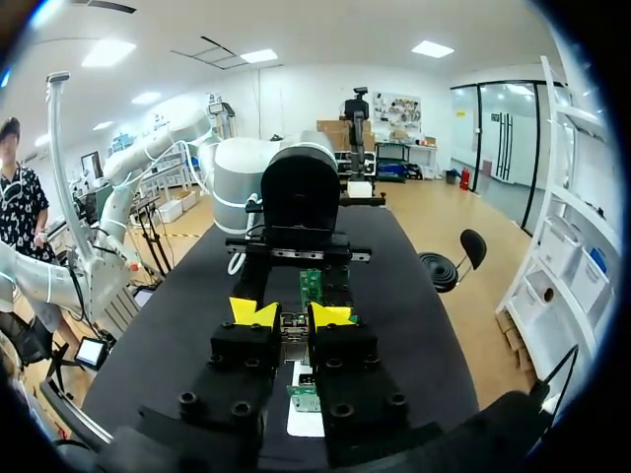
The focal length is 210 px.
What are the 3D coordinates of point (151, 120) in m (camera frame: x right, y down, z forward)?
(-4.106, -2.980, 3.970)

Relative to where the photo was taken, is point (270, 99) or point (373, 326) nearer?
point (373, 326)

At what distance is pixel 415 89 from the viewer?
3.138 m

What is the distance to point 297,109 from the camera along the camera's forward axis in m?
3.681

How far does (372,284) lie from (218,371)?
0.422 metres

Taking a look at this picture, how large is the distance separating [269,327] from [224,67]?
4842mm

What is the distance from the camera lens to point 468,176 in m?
3.113

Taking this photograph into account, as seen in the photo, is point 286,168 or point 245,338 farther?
point 286,168

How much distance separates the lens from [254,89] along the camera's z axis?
140.75 inches

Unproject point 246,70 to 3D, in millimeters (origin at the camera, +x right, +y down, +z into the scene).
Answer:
(-1181, -3417, 3375)

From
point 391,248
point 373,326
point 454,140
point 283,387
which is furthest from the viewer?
point 454,140

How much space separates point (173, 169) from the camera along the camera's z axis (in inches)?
121.16

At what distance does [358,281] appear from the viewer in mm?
448

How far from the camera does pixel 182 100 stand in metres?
3.737

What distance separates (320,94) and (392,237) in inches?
156.60

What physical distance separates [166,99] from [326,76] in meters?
4.020

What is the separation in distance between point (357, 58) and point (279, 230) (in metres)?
4.600

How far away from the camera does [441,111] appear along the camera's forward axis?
10.652 feet

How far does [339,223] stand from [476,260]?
0.787 m

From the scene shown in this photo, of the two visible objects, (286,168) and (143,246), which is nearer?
(286,168)

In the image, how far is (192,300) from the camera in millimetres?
413

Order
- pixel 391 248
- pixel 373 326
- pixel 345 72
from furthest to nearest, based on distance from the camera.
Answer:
pixel 345 72, pixel 391 248, pixel 373 326

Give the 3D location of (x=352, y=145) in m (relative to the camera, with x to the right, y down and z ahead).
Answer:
(0.601, -1.014, 2.301)
